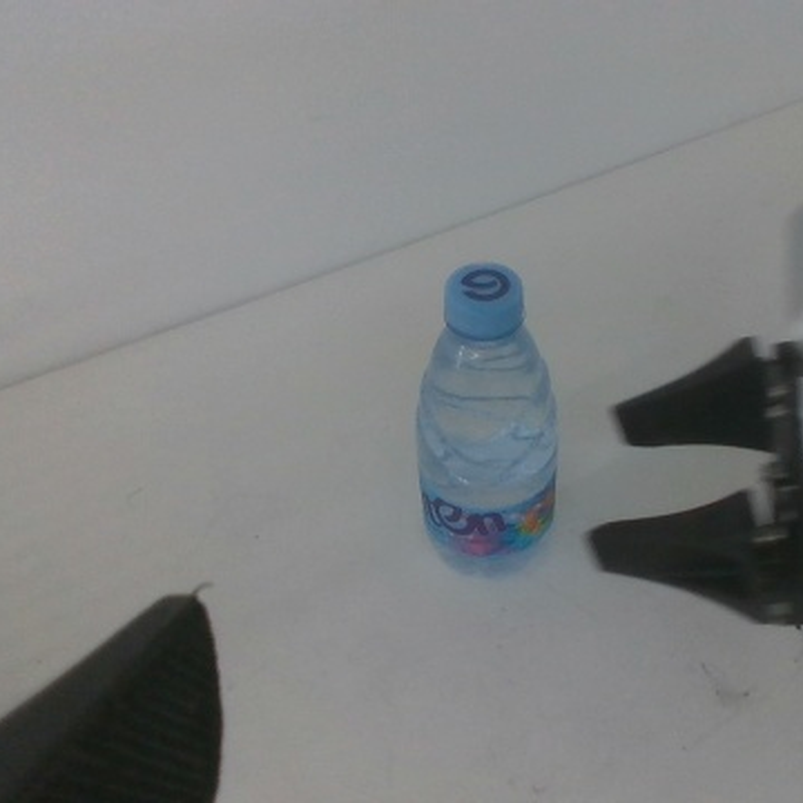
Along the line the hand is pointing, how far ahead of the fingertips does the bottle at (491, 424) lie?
0.290 meters ahead.
